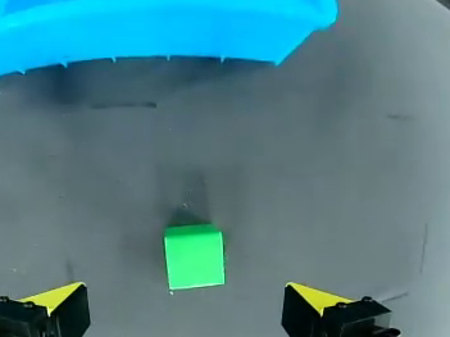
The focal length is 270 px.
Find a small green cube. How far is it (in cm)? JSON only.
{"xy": [194, 246], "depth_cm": 13.2}
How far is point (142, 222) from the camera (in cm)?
15.9
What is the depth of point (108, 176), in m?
0.15
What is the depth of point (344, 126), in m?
0.16
